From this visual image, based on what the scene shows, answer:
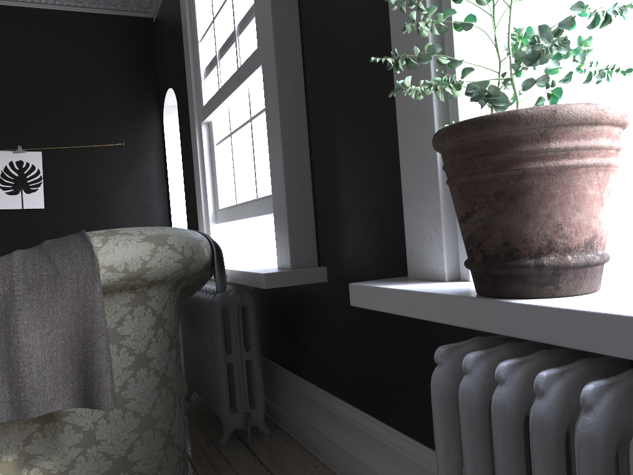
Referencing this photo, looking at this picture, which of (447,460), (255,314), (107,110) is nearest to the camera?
(447,460)

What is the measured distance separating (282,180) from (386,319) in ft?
2.73

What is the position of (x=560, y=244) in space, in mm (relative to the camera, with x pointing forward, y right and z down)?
(1000, 442, 12)

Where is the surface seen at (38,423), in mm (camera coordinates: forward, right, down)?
(1848, -936, 626)

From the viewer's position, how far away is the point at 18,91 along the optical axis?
18.0 feet

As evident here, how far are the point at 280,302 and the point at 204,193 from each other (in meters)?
1.31

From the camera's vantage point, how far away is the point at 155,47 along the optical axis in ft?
19.9

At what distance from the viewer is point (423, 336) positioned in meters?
1.80

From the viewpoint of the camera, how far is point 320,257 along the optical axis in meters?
2.50

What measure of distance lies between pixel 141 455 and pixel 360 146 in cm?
142

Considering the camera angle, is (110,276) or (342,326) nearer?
(110,276)

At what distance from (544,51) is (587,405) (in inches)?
22.7

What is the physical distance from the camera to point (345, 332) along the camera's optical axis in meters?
2.32

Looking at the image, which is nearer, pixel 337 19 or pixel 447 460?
pixel 447 460

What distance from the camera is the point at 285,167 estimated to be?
246 cm

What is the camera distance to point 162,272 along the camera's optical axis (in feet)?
6.38

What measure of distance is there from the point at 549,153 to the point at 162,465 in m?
1.85

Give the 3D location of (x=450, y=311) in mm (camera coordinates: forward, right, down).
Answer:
(1184, 287, 159)

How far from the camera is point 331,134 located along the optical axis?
2.31 m

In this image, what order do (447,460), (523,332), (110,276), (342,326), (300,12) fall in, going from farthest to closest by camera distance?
(300,12)
(342,326)
(110,276)
(447,460)
(523,332)

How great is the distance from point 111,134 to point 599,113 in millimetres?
5626

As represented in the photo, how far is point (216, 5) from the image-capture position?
11.3 feet

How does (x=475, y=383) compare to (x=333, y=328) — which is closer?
(x=475, y=383)
